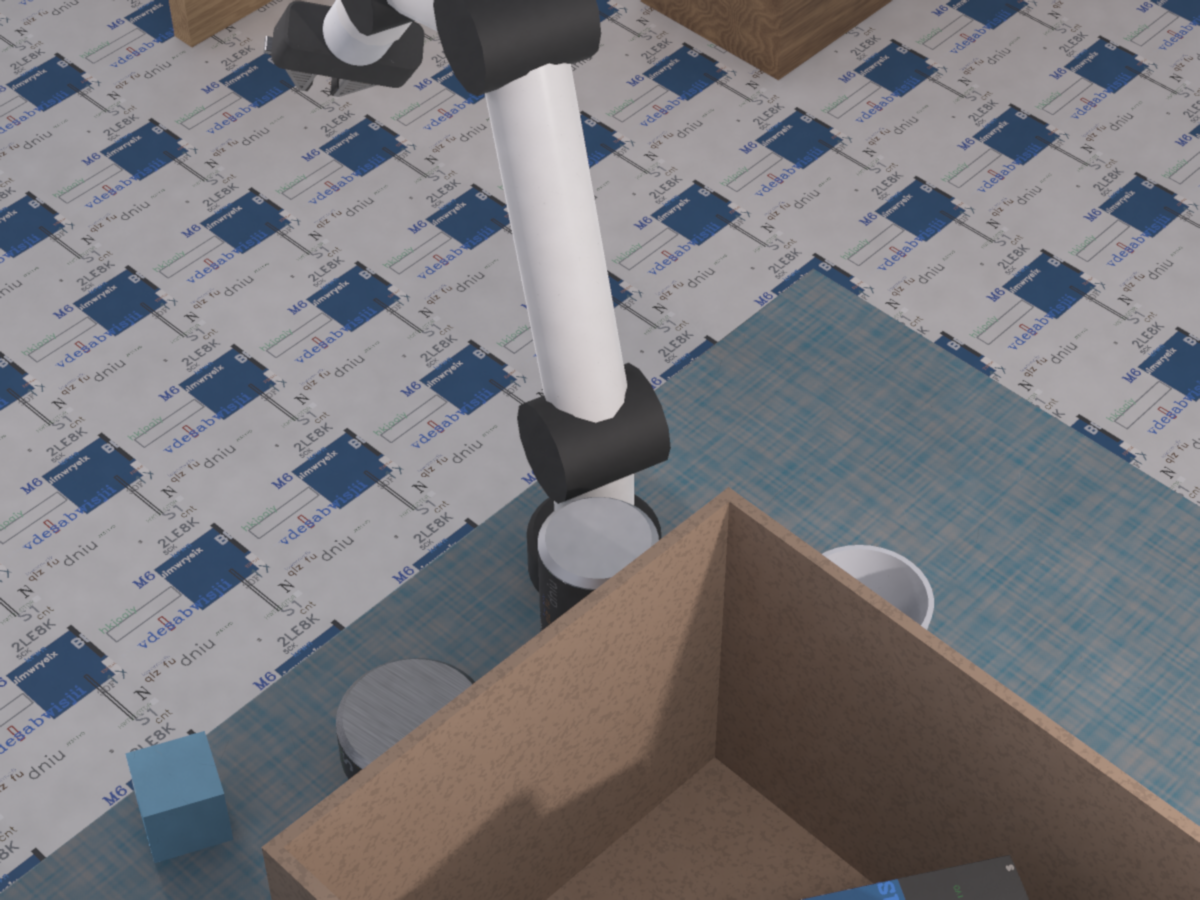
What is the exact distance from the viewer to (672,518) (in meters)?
1.478

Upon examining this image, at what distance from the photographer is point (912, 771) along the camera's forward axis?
3.951ft

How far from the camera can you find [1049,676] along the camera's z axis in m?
1.395

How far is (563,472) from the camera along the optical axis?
1.330m

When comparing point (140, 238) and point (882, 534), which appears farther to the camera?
point (140, 238)

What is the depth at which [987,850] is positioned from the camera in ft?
3.911

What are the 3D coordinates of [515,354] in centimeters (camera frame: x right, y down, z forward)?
(-8.6, -9.7, 245.6)

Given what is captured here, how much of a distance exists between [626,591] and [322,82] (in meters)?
1.695

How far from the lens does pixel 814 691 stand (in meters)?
1.233

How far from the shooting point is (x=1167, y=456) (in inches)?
92.88

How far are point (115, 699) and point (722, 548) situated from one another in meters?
1.081

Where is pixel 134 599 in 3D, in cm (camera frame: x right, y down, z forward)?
(-43.3, 13.9, 223.9)

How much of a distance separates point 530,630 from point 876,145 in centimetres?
138.0

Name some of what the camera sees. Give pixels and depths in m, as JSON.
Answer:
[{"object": "block", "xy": [179, 796], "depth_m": 1.287}]

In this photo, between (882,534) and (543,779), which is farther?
(882,534)

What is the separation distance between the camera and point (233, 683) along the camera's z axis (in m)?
2.173

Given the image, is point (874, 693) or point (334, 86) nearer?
point (874, 693)

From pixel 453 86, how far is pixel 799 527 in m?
1.388
